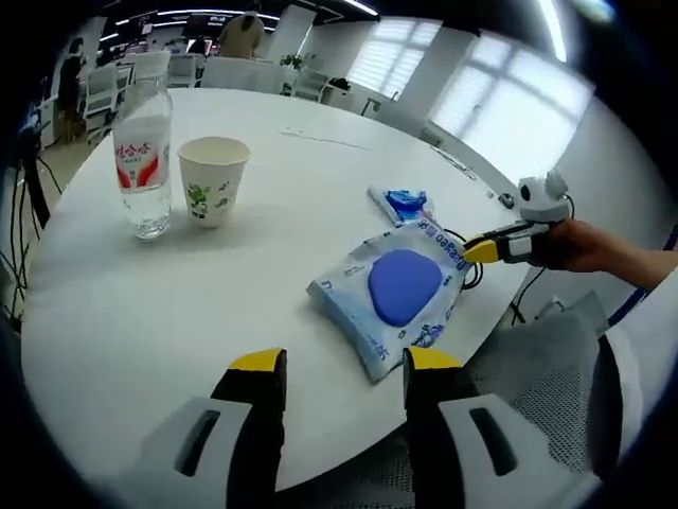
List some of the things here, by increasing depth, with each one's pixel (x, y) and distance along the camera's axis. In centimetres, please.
- paper cup: [211, 168], 15.4 cm
- small blue tissue pack: [399, 288], 22.9 cm
- small blue tissue pack: [400, 206], 37.8 cm
- white office chair: [309, 85], 263.0 cm

